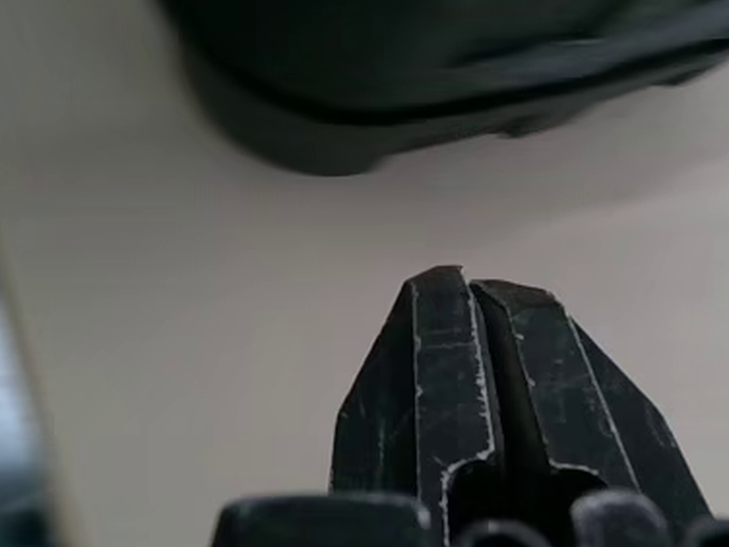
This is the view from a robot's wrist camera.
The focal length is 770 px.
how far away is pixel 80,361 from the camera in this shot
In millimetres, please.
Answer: 125 millimetres or so.
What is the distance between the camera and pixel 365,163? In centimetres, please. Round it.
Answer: 14 centimetres from the camera.
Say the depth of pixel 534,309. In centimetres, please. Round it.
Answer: Approximately 8 centimetres.
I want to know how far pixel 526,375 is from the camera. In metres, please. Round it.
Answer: 0.07 metres.
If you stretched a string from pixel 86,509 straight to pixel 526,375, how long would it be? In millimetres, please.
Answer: It comes to 78 millimetres.
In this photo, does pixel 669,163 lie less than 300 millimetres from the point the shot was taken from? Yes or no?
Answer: yes
